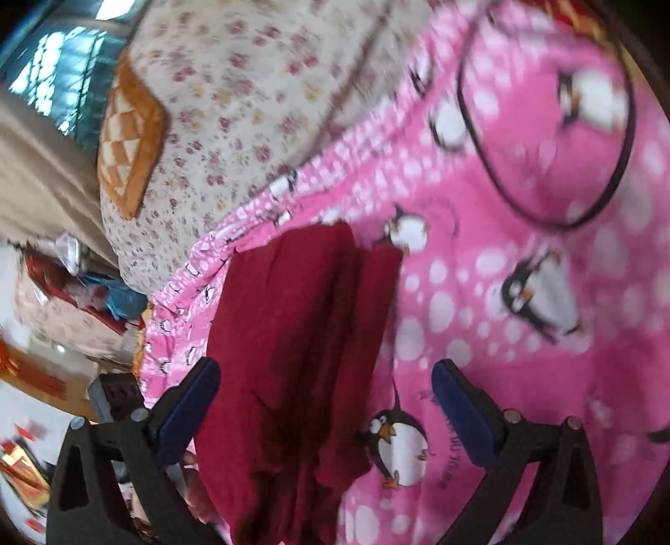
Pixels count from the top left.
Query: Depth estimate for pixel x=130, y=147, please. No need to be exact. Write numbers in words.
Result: thirty-eight centimetres
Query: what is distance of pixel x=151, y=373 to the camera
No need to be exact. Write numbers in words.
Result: sixty-six centimetres
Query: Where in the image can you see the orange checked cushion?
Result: x=130, y=138
